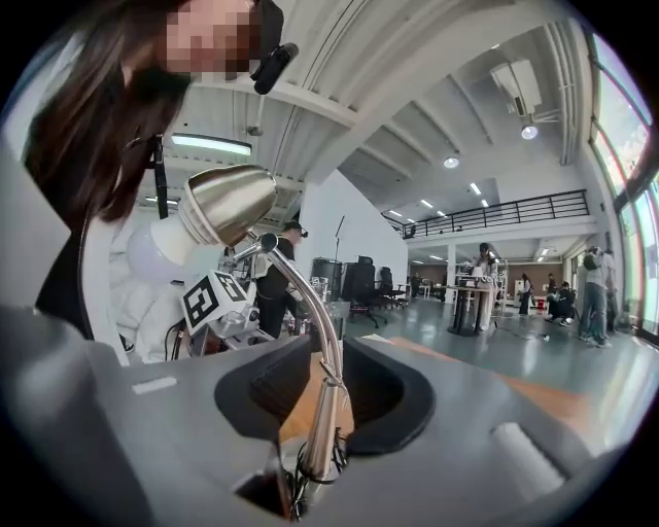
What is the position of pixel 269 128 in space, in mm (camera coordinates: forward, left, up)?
(1727, 817, 1844)

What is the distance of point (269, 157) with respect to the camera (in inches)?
94.60

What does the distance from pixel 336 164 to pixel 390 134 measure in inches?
178.02

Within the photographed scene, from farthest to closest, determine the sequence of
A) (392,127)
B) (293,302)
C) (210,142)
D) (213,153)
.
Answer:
(392,127), (213,153), (210,142), (293,302)

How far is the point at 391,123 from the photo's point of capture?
13.691 ft

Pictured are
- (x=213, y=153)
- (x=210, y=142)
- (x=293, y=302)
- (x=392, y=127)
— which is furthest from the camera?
(x=392, y=127)

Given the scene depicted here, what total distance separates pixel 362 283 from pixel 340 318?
4.901 feet

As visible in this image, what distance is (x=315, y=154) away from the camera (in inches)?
89.93

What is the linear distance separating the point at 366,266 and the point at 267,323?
2.05 metres

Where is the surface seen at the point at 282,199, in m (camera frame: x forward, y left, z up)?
(4.112, 1.255, 1.685)

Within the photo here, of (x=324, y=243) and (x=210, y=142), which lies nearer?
(x=210, y=142)

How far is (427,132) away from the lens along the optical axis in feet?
13.52

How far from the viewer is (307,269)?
2.80 metres

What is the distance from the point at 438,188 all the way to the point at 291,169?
250.58 inches

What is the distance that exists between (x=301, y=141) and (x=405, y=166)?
6.20 m

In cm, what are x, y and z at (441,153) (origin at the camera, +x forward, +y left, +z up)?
(490.1, -475.3, 441.2)

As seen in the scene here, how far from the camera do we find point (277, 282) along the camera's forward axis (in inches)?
55.77

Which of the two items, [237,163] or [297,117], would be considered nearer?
[297,117]

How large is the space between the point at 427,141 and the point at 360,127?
5.66 metres

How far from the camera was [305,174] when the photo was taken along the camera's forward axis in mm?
2898

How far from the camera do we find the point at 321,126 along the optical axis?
5.504ft

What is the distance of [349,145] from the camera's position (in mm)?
1715

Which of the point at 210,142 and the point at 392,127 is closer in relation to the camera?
the point at 210,142
